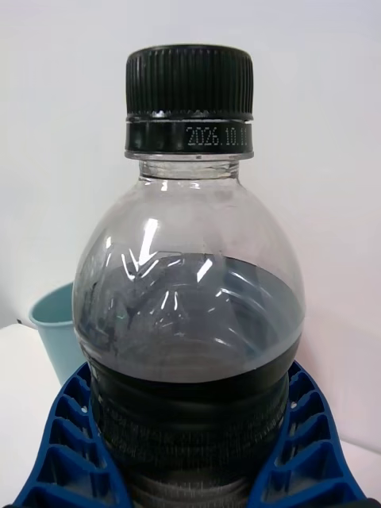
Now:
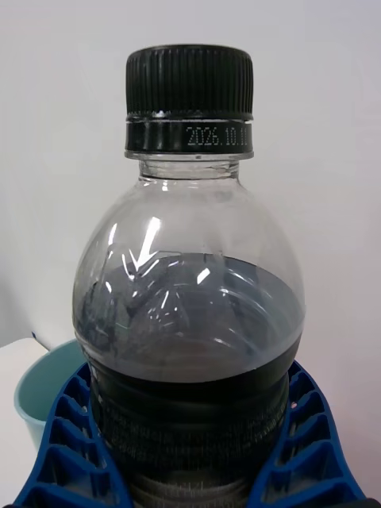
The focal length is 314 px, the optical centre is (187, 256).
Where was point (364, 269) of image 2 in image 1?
[279, 167]
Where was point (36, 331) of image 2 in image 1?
[22, 317]
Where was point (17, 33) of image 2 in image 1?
out of view
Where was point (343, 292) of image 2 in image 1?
[269, 188]
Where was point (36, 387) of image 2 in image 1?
[43, 316]
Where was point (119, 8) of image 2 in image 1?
[83, 0]
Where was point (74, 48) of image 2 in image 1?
[45, 37]
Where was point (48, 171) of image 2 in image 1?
[26, 150]
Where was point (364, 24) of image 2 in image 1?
[255, 0]
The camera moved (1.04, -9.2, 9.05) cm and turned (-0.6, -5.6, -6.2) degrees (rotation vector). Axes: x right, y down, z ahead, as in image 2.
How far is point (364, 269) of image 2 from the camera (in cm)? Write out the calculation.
Same point in image 1: (279, 167)
Lens distortion: small
Without the rotation = (279, 167) rotated by (0.6, 5.6, 6.2) degrees = (323, 173)
Shift in y = 173 - 269 = -96 px
Pixels from centre = 173 - 256 = -83 px
Depth = (focal length * move down - pixels from centre * move ahead) / shift = (314 * (-9.2) - (-83) * 9.05) / (-96) = (-2888.8 - (-751.15)) / (-96) = -2137.65 / (-96) = 22.3 cm
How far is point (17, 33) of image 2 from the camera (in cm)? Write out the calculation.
Same point in image 1: out of view, so can't triangulate
Depth ~ 44.4 cm
